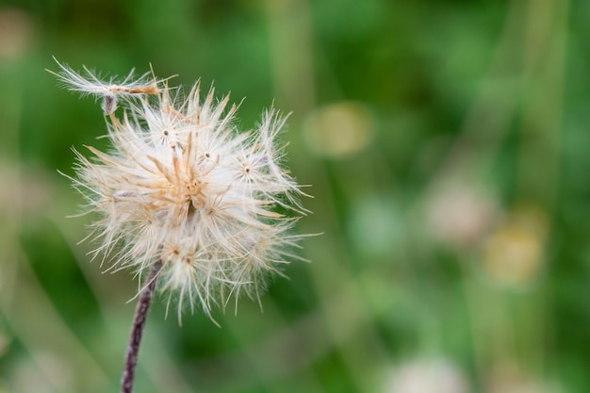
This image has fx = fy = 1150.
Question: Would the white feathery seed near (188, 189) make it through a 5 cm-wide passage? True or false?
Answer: true

